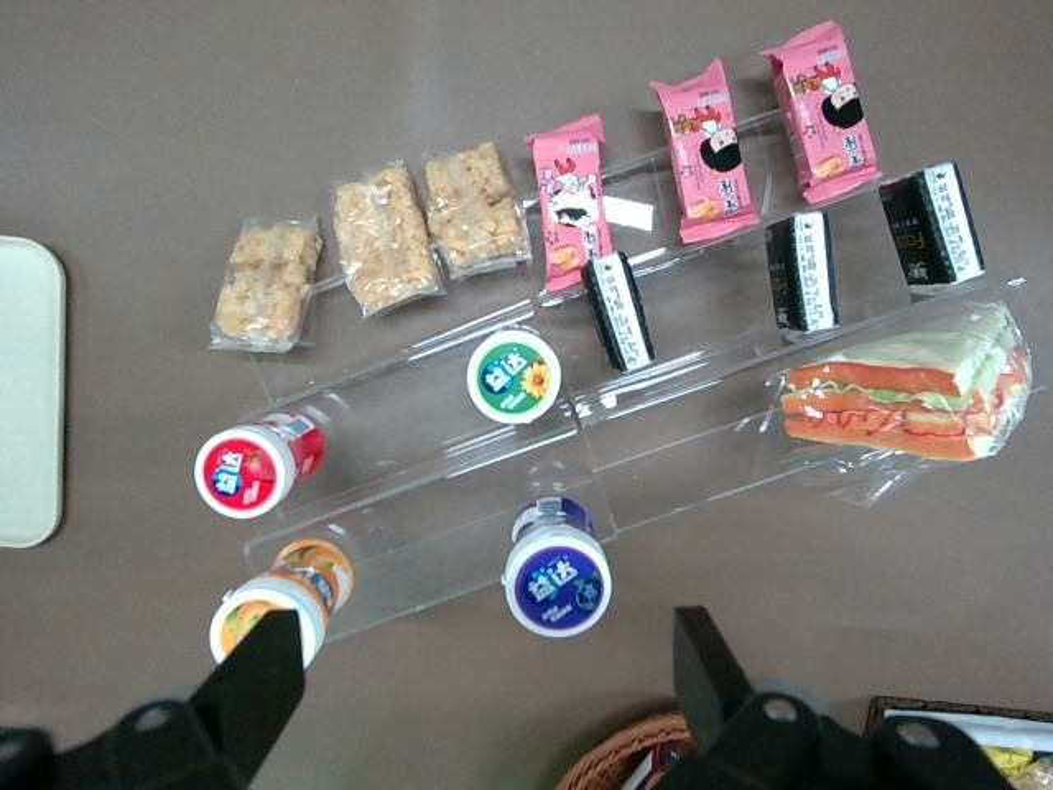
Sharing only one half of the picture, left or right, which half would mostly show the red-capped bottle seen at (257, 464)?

left

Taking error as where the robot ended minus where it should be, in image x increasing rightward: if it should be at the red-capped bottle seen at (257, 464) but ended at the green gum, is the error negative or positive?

positive

